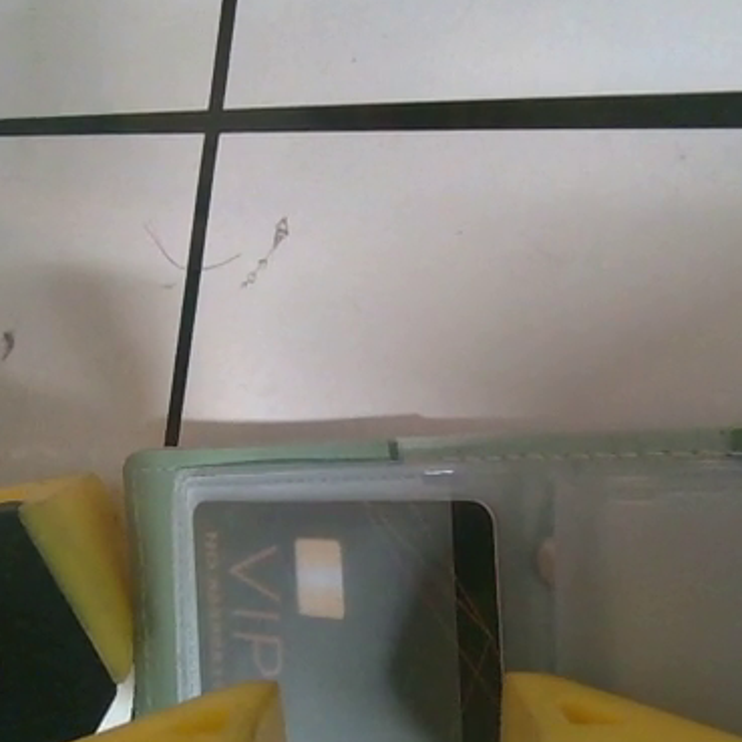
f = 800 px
Increasing the gripper's distance from the holder seen at 736,600 requires a lateral move to the left.
For the holder seen at 736,600 to get to the dark credit card, it must be dragged across the image to the left.
